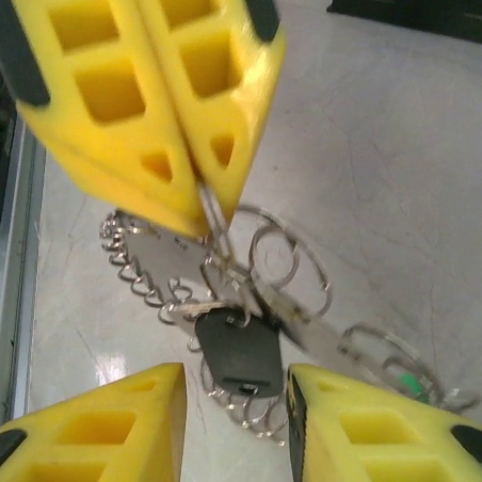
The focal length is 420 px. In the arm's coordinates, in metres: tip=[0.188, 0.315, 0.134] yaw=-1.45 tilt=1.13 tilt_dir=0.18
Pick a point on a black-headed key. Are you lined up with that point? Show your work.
Black-headed key: at (240, 354)
Spot straight below the gripper: (271, 470)
Error right in the picture ≈ 0.000 m
Error up in the picture ≈ 0.010 m
Picture right, in the arm's axes = (cos(yaw), sin(yaw)) = (cos(-1.45), sin(-1.45)) = (0.121, -0.993)
Picture up, in the arm's axes = (-sin(yaw), cos(yaw)) = (0.993, 0.121)
Move = error right * picture right + error up * picture up = 0.000 * (0.121, -0.993) + 0.010 * (0.993, 0.121) = (0.010, 0.001) m
Goal = tip + move = (0.188, 0.315) + (0.010, 0.001) = (0.198, 0.316) m
Length of the move = sqrt(0.010^2 + 0.001^2) = 0.010 m
Lined up (within 0.02 m)? 0.010 < 0.02, so yes
